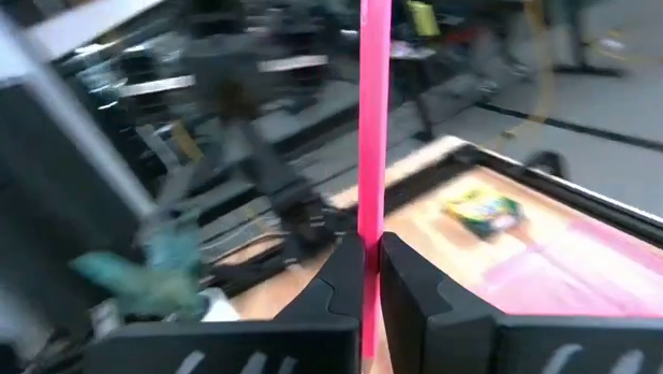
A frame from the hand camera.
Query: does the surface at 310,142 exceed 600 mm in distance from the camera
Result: yes
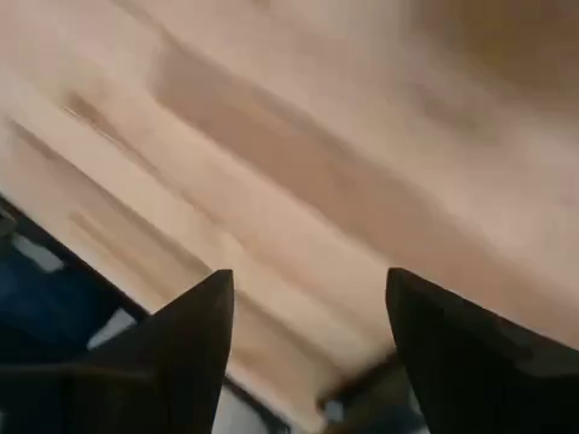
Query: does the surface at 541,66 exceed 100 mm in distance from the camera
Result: yes
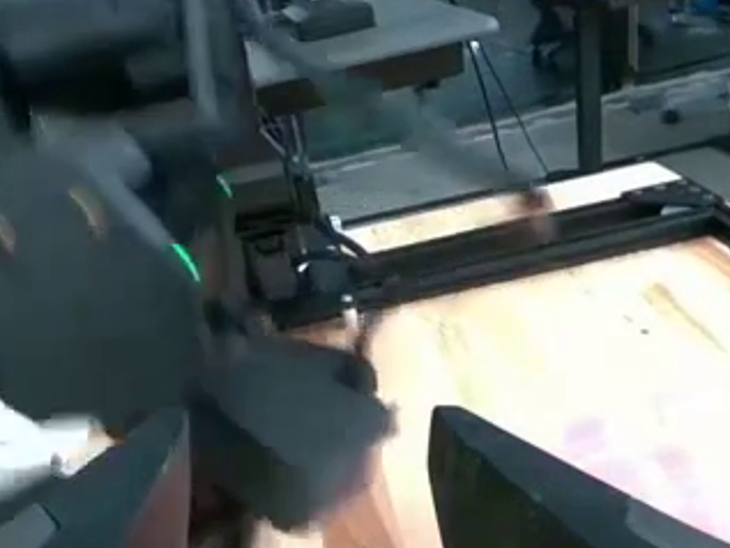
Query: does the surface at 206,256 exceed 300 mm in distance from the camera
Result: no
